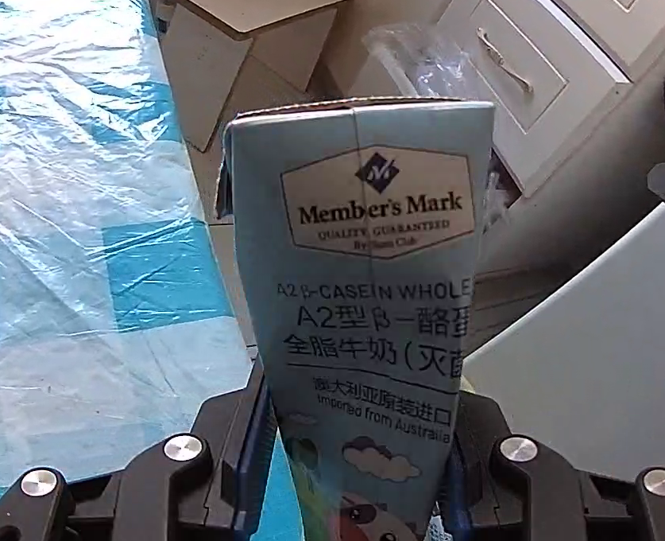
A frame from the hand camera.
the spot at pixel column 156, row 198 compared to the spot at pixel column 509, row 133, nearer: The spot at pixel column 156, row 198
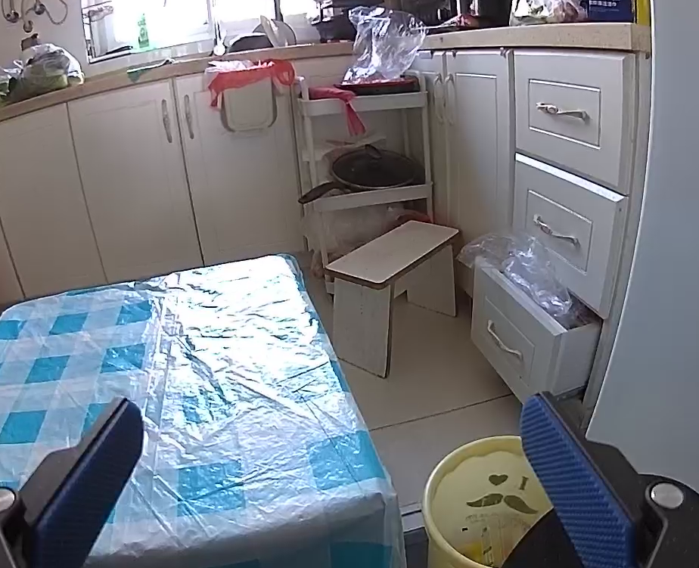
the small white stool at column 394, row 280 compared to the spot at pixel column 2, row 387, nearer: The spot at pixel column 2, row 387
